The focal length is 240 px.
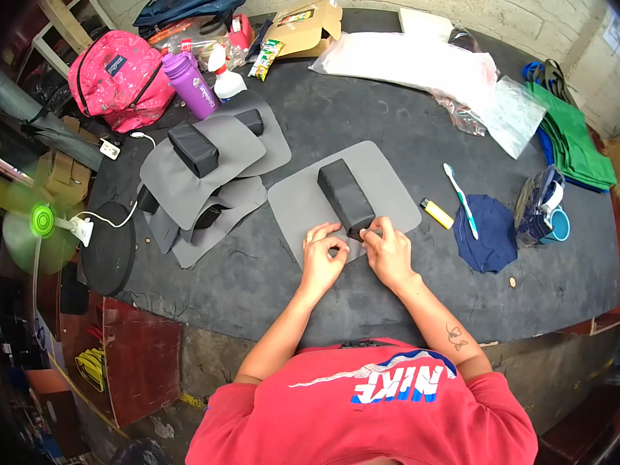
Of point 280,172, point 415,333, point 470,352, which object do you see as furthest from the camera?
point 280,172

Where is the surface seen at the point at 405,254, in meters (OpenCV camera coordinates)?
(0.157, 0.037, 0.374)

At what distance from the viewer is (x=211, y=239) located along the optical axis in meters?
0.499

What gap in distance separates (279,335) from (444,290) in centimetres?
32.9

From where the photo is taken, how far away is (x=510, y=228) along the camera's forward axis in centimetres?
40.2

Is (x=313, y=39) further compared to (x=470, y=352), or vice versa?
(x=313, y=39)

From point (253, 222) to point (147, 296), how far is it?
0.348m

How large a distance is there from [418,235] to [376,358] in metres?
0.280

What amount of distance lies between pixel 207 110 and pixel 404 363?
71.7cm

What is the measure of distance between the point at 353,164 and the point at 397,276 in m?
0.253

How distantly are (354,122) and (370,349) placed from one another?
484mm

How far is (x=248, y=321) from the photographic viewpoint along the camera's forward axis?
44.9cm

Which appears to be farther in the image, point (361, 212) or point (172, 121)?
point (172, 121)

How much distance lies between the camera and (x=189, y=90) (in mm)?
470

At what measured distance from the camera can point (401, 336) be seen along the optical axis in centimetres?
40.2

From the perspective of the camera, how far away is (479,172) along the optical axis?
45.7cm

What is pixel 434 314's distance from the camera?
0.342 m

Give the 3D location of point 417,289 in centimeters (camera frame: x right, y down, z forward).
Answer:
(17.9, 9.6, 36.2)

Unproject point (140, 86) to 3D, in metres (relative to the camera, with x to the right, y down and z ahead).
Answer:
(-0.520, -0.434, 0.479)

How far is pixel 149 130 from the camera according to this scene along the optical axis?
61.8cm

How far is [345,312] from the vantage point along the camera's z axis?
1.414ft

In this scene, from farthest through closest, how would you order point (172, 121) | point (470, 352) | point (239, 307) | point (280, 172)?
point (172, 121) → point (280, 172) → point (239, 307) → point (470, 352)

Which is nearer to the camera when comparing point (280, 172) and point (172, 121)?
point (280, 172)
